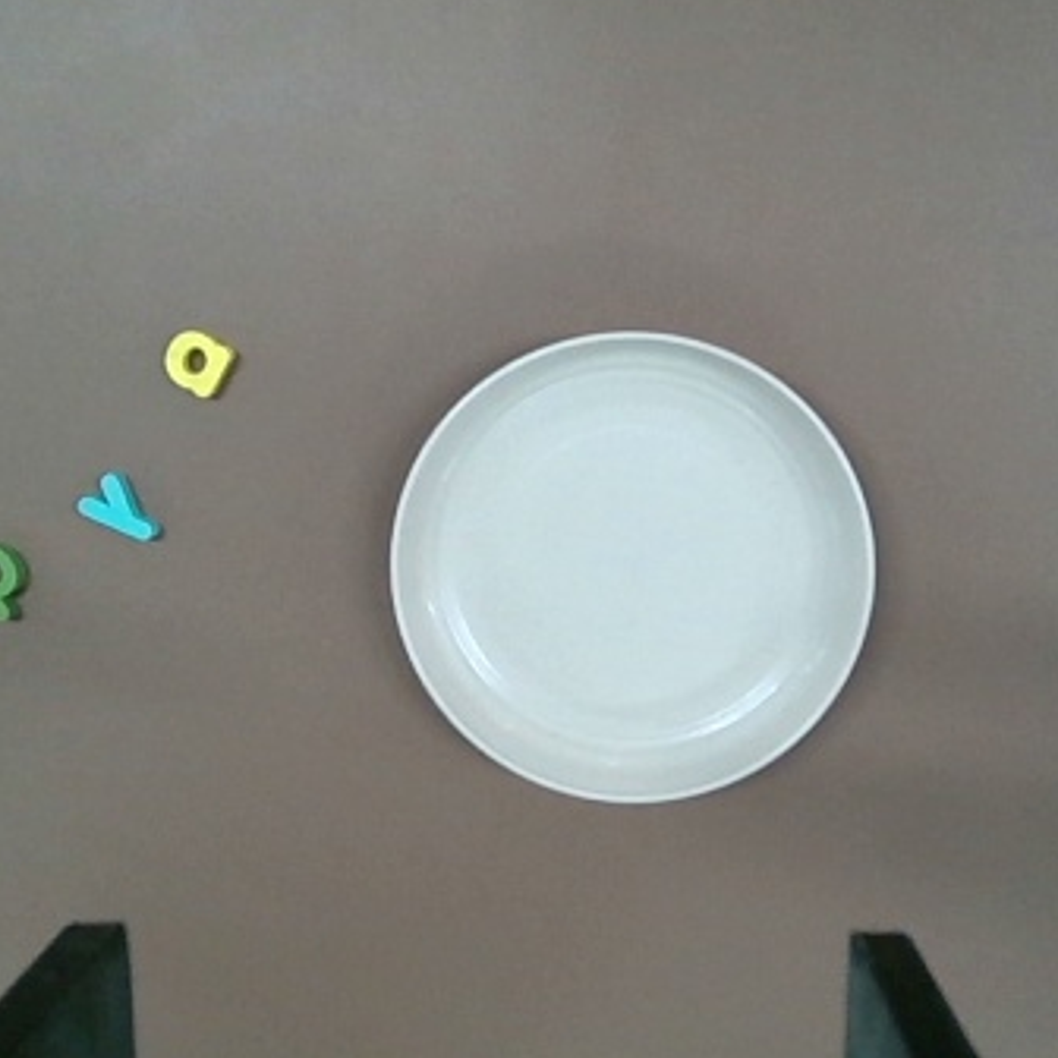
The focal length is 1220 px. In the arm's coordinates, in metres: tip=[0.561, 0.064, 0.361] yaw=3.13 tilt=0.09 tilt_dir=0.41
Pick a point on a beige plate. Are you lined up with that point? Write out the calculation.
Beige plate: pixel (637, 565)
Spot straight below the gripper: (615, 526)
Offset right in the picture ≈ 0.009 m
Offset up in the picture ≈ -0.017 m
Picture right, in the arm's axes = (cos(yaw), sin(yaw)) = (cos(3.13), sin(3.13)) = (-1.000, 0.012)
Picture up, in the arm's axes = (-sin(yaw), cos(yaw)) = (-0.012, -1.000)
Move = offset right * picture right + offset up * picture up = 0.009 * (-1.000, 0.012) + (-0.017) * (-0.012, -1.000) = (-0.009, 0.017) m
New position = tip + move = (0.561, 0.064) + (-0.009, 0.017) = (0.552, 0.081) m
Length of the move = sqrt((-0.009)^2 + 0.017^2) = 0.019 m
Lined up (within 0.02 m)? 0.019 < 0.02, so yes
